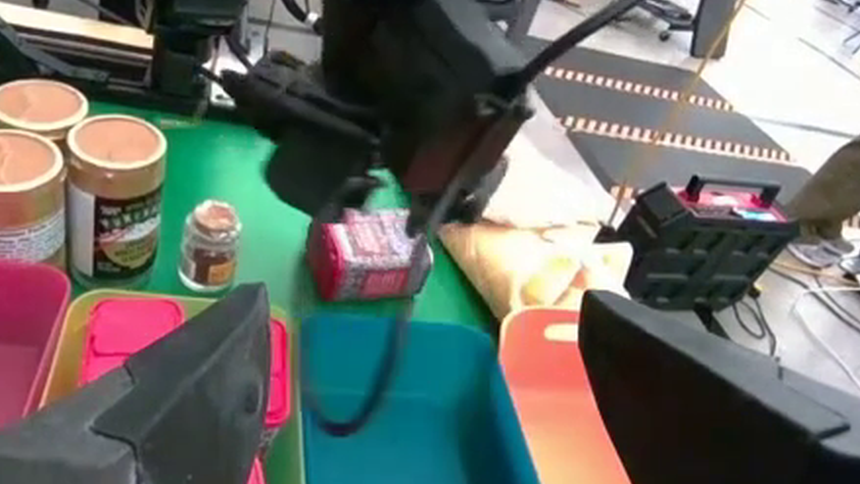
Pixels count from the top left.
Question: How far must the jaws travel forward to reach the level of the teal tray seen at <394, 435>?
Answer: approx. 9.4 in

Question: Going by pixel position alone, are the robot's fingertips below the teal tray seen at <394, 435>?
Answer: no

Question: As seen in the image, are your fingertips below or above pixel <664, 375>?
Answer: above

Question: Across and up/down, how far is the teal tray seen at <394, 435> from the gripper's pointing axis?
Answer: right 0.2 in, then down 9.1 in

